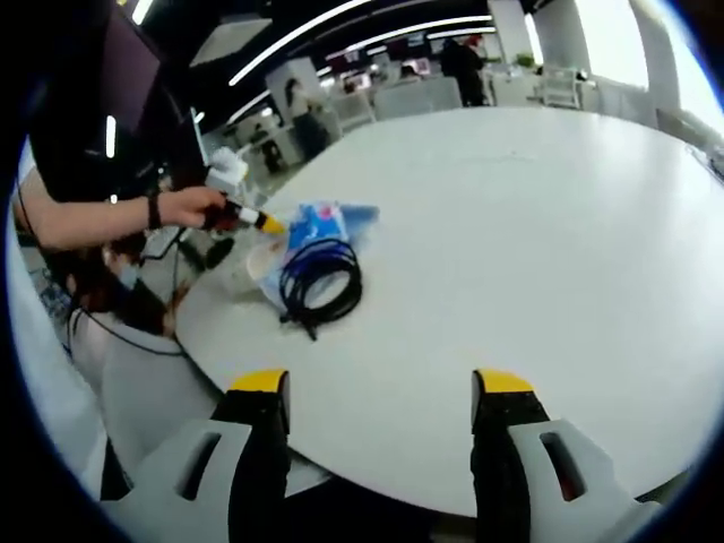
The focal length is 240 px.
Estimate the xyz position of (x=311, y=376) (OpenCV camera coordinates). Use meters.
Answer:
(-0.064, 0.117, 0.230)

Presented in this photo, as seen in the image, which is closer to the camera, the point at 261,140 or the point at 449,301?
the point at 449,301

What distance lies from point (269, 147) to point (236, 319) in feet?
14.586

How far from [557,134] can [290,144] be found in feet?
13.618

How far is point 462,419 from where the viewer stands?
0.507ft

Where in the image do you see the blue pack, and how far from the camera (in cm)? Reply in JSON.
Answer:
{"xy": [328, 222], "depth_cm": 39.8}

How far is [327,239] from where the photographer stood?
1.057 feet

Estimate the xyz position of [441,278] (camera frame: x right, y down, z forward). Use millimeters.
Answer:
(79, 15, 265)

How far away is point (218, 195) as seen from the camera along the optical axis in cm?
33.5

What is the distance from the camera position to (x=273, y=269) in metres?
0.369

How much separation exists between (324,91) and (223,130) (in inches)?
88.48

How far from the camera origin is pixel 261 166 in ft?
12.951

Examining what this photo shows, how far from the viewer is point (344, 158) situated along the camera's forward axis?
71.7cm

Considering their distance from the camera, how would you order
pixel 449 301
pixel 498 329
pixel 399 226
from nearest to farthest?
1. pixel 498 329
2. pixel 449 301
3. pixel 399 226

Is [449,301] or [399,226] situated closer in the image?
[449,301]

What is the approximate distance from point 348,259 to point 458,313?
161mm

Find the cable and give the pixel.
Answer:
(322, 282)

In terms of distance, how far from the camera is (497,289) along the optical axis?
8.98 inches

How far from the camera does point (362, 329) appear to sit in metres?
0.253
